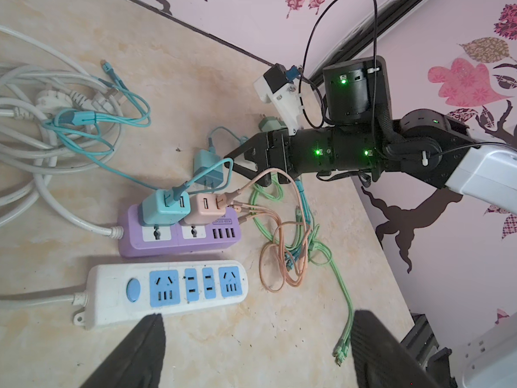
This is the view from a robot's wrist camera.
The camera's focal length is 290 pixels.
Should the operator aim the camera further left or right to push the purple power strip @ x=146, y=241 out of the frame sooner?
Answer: right
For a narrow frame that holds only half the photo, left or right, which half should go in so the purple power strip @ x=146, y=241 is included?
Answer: left
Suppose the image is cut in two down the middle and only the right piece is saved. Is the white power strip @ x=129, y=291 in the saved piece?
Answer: no
